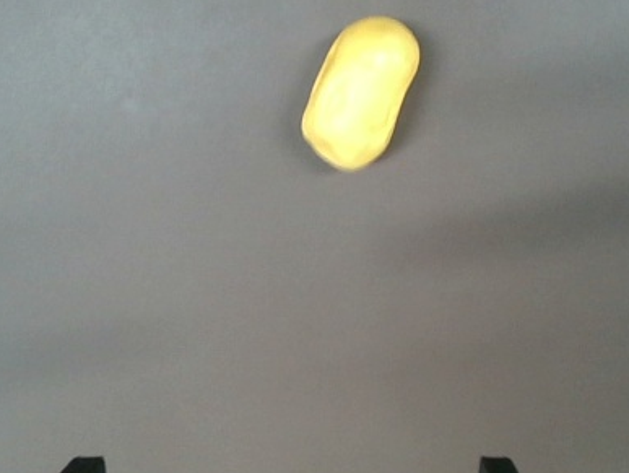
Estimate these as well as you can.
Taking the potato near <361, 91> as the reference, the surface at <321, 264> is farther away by 7 cm.
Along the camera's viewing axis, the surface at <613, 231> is 43 cm out.
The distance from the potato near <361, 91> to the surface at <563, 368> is 25 cm.
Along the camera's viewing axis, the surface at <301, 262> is 45 cm out.
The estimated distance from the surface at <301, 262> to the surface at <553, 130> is 19 cm.
